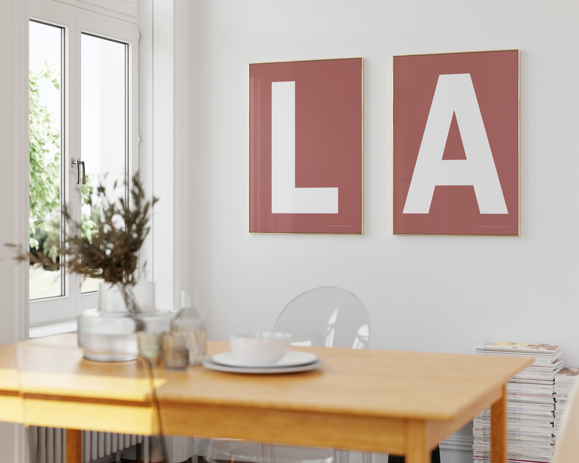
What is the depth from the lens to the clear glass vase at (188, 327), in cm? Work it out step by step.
Edges: (180, 292), (205, 354)
Actual size parallel to the image plane ≈ 18.7 cm
Size in pixels = √((205 − 180)² + (354 − 292)²) = 67 px
Focal length ≈ 690 px
Distance = focal length × actual size / size in pixels = 690 × 18.7 / 67 = 192.6 cm
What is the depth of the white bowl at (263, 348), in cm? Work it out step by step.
Edges: (231, 351), (290, 346)
Actual size parallel to the image plane ≈ 15.8 cm
Size in pixels = √((290 − 231)² + (351 − 346)²) = 59 px
Distance = focal length × actual size / size in pixels = 690 × 15.8 / 59 = 184.8 cm
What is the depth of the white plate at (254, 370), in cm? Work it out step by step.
Edges: (203, 365), (321, 365)
Actual size parallel to the image plane ≈ 30.7 cm
Size in pixels = 321 − 203 = 118 px
Distance = focal length × actual size / size in pixels = 690 × 30.7 / 118 = 179.5 cm
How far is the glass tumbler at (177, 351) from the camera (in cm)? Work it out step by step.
Edges: (175, 332), (175, 370)
Actual size parallel to the image plane ≈ 10.1 cm
Size in pixels = 370 − 332 = 38 px
Distance = focal length × actual size / size in pixels = 690 × 10.1 / 38 = 183.4 cm
